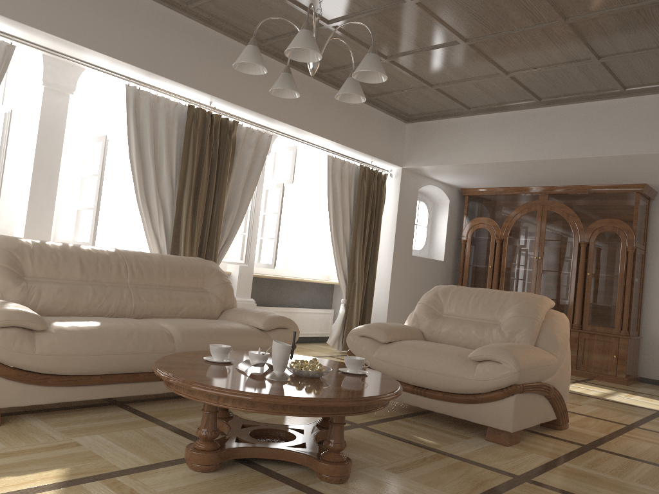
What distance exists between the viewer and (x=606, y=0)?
3839 mm

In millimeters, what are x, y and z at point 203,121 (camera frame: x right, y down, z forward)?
(-1100, -1095, 4991)

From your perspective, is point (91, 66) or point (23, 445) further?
point (91, 66)

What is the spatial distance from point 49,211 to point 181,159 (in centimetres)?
111

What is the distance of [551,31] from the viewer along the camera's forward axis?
14.3ft

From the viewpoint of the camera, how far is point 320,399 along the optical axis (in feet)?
7.16

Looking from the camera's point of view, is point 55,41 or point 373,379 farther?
point 55,41

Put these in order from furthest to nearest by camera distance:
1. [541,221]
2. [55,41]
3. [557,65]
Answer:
[541,221], [557,65], [55,41]

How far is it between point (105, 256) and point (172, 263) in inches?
20.0

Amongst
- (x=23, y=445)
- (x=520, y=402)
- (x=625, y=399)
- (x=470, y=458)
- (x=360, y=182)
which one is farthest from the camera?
(x=360, y=182)

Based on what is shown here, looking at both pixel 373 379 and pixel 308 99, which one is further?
pixel 308 99

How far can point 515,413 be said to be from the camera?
3.29m

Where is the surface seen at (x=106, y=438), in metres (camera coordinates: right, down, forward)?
(-1.04, 0.89, 2.66)

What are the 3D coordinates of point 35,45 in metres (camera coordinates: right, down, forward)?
(-2.05, -1.40, 3.98)

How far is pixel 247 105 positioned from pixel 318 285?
285 cm

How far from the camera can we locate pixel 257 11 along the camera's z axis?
4.55 meters

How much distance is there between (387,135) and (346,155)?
2.28ft

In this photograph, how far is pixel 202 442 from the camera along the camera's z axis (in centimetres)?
239

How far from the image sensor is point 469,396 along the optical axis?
345cm

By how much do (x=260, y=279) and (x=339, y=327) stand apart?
3.51 ft

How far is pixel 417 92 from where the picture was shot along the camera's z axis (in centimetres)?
604

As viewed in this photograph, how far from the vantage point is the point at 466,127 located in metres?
6.54

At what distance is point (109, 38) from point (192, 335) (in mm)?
2348
